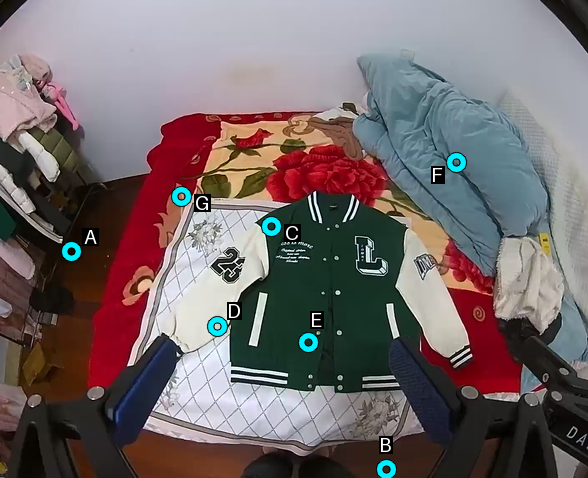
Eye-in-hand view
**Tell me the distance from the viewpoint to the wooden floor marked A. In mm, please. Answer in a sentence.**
Measured from the camera, the wooden floor marked A is 1289 millimeters away.

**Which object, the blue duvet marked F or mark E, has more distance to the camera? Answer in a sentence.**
Seen from the camera, of the blue duvet marked F and mark E the further one is the blue duvet marked F.

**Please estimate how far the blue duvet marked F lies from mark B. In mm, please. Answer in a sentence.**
The estimated distance from mark B to the blue duvet marked F is 1247 millimeters.

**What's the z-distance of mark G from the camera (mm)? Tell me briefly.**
Measured from the camera, mark G is 928 millimeters away.

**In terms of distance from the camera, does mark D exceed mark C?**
no

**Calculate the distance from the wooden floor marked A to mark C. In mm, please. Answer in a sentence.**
Going straight from the wooden floor marked A to mark C covers 1540 millimeters.

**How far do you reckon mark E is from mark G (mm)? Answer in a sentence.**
Mark G lies at a distance from mark E of about 715 millimeters.

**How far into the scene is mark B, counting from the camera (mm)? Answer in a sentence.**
From where the picture was taken, mark B is about 707 millimeters away.

